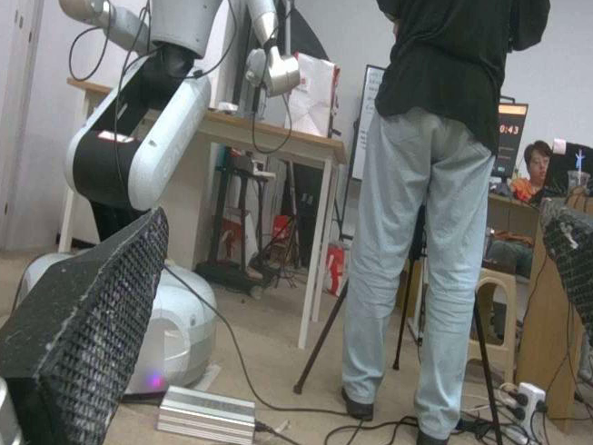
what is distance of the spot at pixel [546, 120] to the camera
400.3 cm

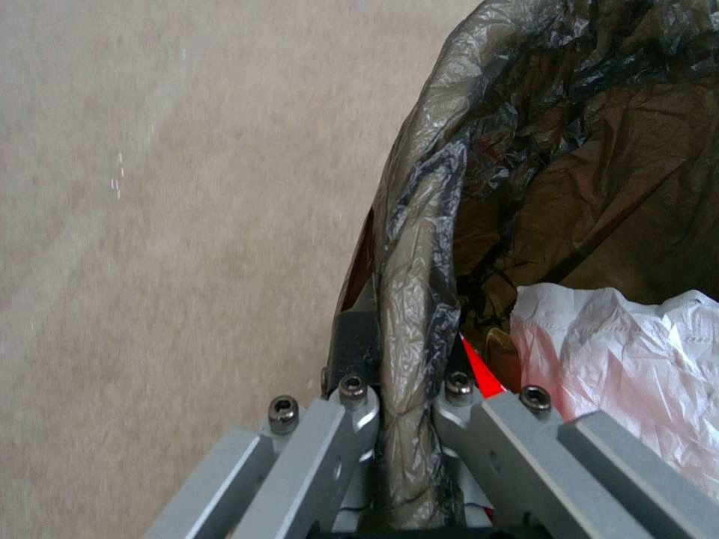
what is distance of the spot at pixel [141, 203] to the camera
48.1 cm

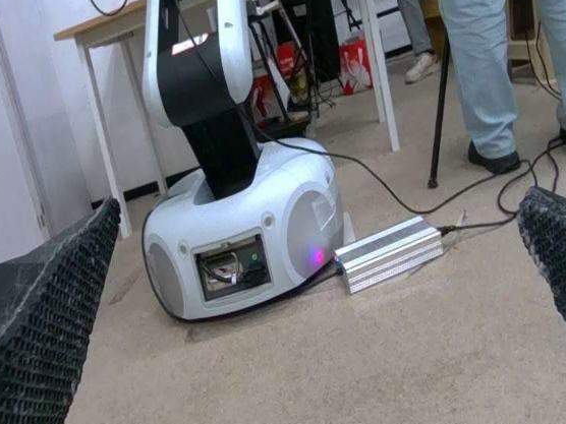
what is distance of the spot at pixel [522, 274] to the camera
104.5 cm

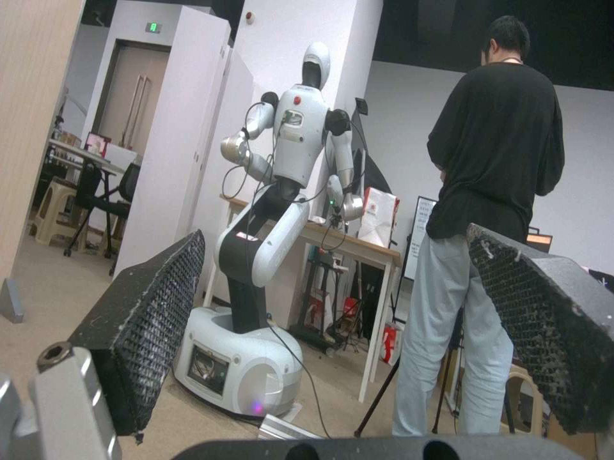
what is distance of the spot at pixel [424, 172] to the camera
424.8 cm

